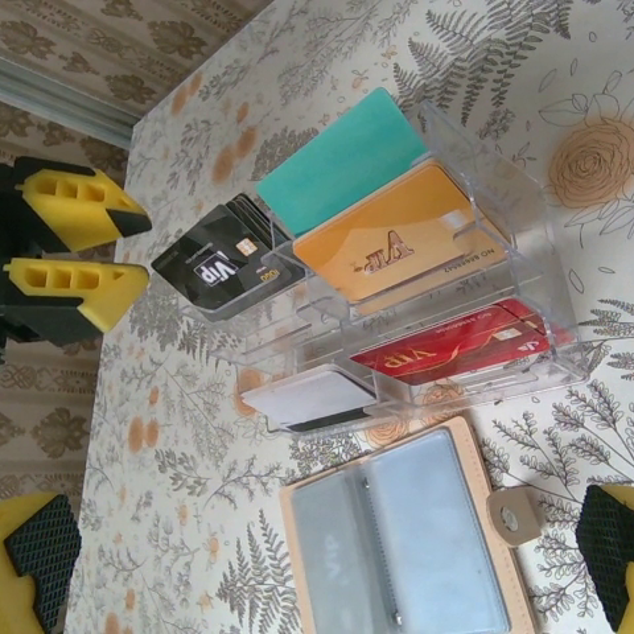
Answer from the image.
With respect to the fingers, the teal card located at (371, 145) is located on the right.
With respect to the fingers, the black VIP card located at (218, 264) is located on the left.
Measured along the approach axis, the fingertips are short of the black VIP card located at (218, 264) by 21 centimetres.
